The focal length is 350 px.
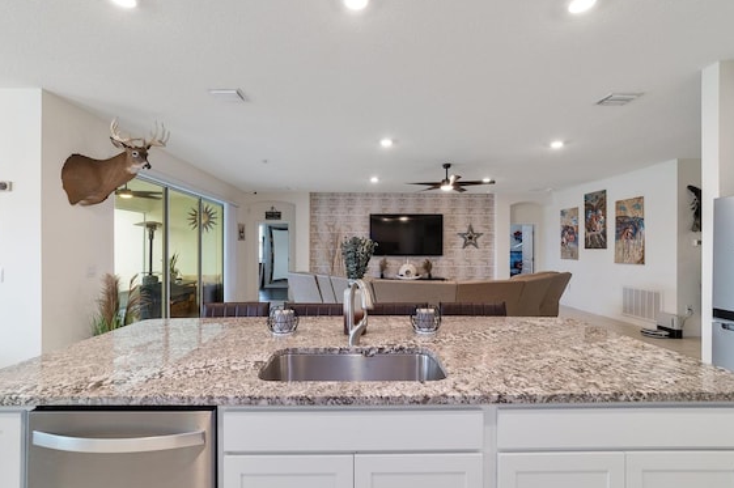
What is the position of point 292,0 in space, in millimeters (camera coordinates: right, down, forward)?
(-363, -1176, 1728)

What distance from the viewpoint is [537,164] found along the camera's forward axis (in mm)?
5193

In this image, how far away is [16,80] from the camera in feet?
8.38

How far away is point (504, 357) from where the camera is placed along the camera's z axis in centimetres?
135

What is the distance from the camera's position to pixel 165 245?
15.6ft

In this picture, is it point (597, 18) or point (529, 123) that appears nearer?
point (597, 18)

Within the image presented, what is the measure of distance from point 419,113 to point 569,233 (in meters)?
5.66

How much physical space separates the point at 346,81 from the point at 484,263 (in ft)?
21.1

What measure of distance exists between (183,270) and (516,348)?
5.25 metres

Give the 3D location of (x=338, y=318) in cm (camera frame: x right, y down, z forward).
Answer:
(-17, 44, 209)

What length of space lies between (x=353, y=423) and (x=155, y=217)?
4.60m

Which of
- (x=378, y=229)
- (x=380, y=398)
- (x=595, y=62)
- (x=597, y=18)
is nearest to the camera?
(x=380, y=398)

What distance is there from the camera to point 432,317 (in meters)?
1.70

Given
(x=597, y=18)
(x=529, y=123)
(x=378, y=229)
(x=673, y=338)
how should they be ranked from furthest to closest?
(x=378, y=229) → (x=673, y=338) → (x=529, y=123) → (x=597, y=18)

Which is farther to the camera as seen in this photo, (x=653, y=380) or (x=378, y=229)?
(x=378, y=229)

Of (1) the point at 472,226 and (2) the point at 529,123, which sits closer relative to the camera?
(2) the point at 529,123

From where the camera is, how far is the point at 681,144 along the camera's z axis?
4270 millimetres

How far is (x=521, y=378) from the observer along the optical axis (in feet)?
3.70

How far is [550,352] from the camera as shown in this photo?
1415 millimetres

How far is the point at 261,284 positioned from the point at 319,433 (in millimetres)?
7575

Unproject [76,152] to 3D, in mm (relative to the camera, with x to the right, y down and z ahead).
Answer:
(-2546, -800, 3074)

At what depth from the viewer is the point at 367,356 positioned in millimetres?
1501

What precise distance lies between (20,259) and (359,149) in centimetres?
338
